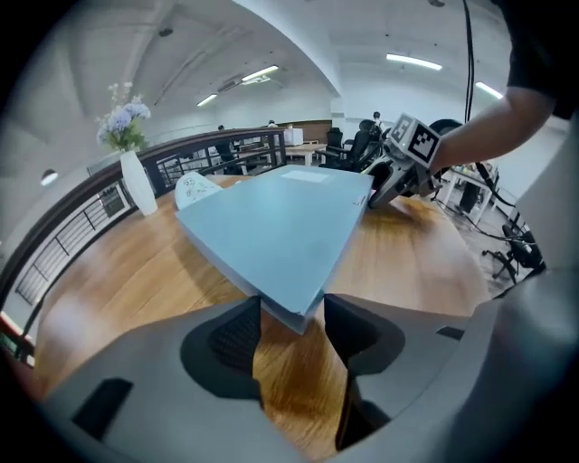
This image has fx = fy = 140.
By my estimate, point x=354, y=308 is 6.7 centimeters from the camera.
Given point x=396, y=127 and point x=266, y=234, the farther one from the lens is point x=396, y=127.
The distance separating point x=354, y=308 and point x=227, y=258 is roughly 9.7 centimeters.
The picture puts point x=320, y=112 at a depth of 370.1 centimeters.
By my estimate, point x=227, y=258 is 10.4 centimeters from the camera.
